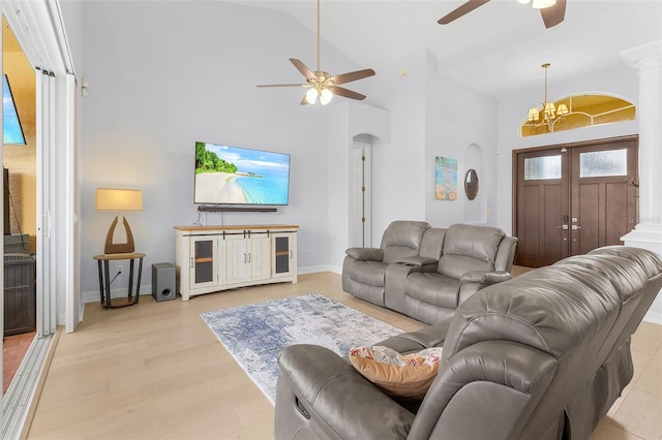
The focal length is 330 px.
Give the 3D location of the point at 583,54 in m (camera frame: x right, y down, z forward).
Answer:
(3.81, -2.50, 4.97)

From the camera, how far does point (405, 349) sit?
65.4 inches

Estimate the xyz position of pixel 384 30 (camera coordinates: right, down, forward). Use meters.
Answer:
(0.89, -3.18, 5.53)

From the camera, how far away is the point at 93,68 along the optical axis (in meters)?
4.00

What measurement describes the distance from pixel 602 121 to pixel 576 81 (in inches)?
34.2

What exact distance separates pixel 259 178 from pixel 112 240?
210 centimetres

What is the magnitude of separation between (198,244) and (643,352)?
4610 millimetres

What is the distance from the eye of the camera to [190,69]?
15.4 ft

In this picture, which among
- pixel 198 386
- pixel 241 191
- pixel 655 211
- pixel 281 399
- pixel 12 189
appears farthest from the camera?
pixel 241 191

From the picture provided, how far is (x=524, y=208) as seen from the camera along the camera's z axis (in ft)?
22.1

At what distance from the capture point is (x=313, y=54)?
19.7ft

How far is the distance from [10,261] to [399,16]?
5.68m

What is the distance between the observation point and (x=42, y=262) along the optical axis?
114 inches

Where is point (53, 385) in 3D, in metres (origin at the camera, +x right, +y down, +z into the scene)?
(-1.82, 1.09, 2.17)

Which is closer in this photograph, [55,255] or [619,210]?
[55,255]

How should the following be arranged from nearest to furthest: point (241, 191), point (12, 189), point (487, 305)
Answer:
point (487, 305)
point (12, 189)
point (241, 191)

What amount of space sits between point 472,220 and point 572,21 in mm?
3633

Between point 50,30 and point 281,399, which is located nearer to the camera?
point 281,399

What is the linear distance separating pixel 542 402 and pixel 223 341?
2.60 meters

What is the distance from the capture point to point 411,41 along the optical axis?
554 cm

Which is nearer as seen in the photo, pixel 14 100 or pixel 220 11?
pixel 14 100

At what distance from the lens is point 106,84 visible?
13.4 ft

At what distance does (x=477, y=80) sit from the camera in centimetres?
607
